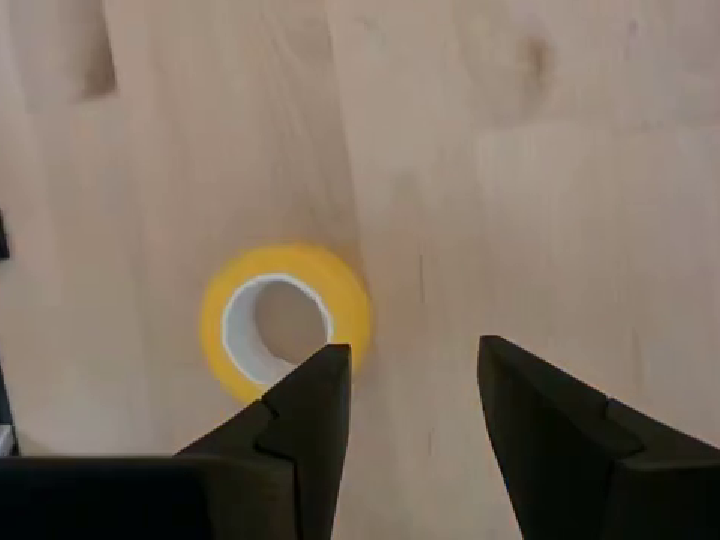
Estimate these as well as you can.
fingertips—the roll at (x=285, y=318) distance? 11 cm
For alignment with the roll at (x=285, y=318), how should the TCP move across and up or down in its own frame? 5 cm left, then 4 cm down
